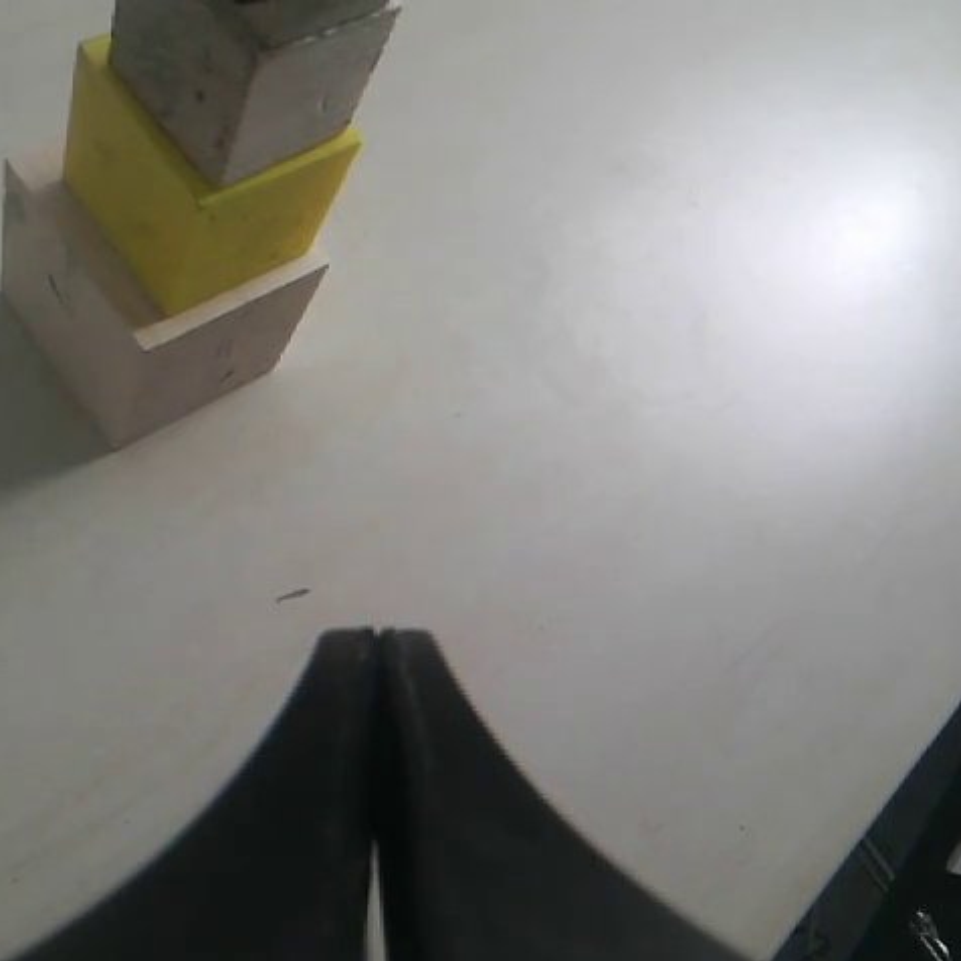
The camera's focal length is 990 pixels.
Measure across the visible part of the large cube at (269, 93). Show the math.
Physical size ≈ 6.2 cm
Endpoints: (133, 90), (361, 96)
Size in the image = √((361 − 133)² + (96 − 90)²) = 228 px
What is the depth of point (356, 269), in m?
0.454
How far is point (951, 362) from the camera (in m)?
0.569
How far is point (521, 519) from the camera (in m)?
0.426
